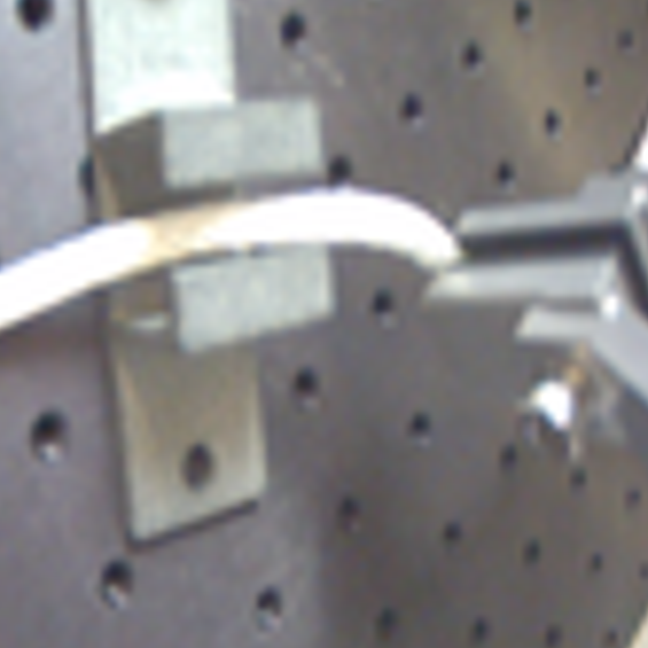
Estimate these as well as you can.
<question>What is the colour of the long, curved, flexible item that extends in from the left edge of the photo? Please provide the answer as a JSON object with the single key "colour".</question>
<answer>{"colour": "white"}</answer>
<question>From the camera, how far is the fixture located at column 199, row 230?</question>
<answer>0.128 meters.</answer>
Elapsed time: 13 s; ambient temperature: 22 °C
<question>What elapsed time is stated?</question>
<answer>The stated elapsed time is 13 s.</answer>
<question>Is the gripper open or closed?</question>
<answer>The gripper appears to be nearly closed, with only a narrow gap between its jaws.</answer>
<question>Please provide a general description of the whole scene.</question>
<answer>A white, cable-like item enters from the left and curves past a pale metal bracket with two protruding blocks, its end reaching the tips of a metallic gripper on the right. Behind them is a greyish surface with a regular pattern of dark holes. The image is rather blurred.</answer>
